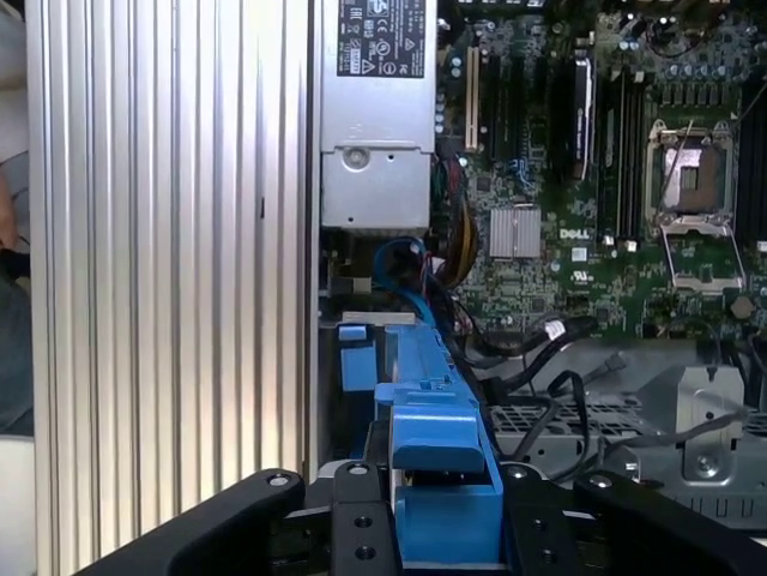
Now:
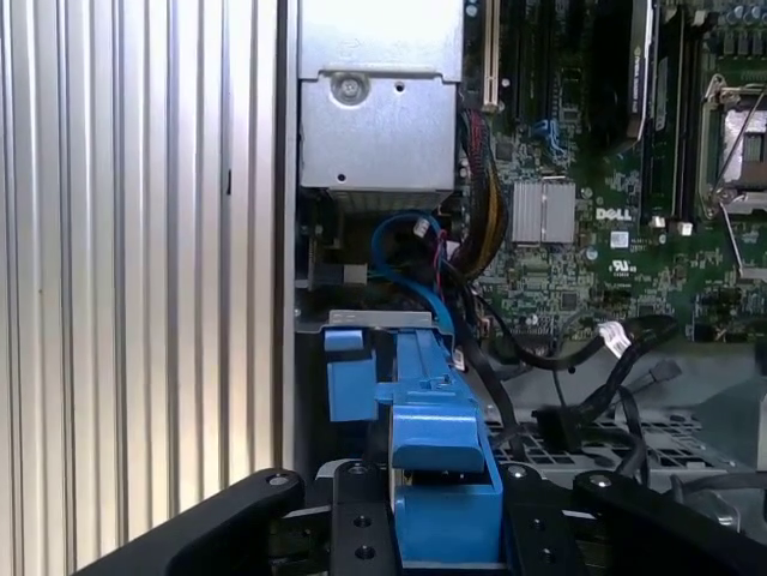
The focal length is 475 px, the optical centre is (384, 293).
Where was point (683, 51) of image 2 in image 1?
[625, 104]
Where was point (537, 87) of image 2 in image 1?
[510, 131]
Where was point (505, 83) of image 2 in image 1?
[483, 130]
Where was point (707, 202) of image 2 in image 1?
[652, 223]
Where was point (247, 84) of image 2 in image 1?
[277, 130]
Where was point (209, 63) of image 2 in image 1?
[247, 114]
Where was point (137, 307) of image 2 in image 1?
[189, 309]
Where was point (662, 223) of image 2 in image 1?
[611, 241]
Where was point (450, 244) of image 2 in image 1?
[436, 260]
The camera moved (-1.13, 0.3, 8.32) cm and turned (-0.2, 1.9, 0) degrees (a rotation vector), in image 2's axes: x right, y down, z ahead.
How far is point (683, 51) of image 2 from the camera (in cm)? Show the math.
In image 1: (625, 104)
Lens distortion: small
With the camera's turn undone = (625, 104) rotated by (0.2, -1.9, 0) degrees = (606, 105)
Disparity in x = 606 - 683 = -77 px
Pixels from centre = 606 - 384 = 222 px
Depth = (focal length × move right - pixels from centre × move ahead) / disparity = (475 × (-1.13) - 222 × 8.32) / (-77) = (-536.75 - 1847.04) / (-77) = -2383.79 / (-77) = 31.0 cm
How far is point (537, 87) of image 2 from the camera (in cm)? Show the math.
In image 1: (510, 131)
Lens distortion: small
With the camera's turn undone = (510, 131) rotated by (0.2, -1.9, 0) degrees = (493, 130)
Disparity in x = 493 - 537 = -44 px
Pixels from centre = 493 - 384 = 109 px
Depth = (focal length × move right - pixels from centre × move ahead) / disparity = (475 × (-1.13) - 109 × 8.32) / (-44) = (-536.75 - 906.88) / (-44) = -1443.63 / (-44) = 32.8 cm
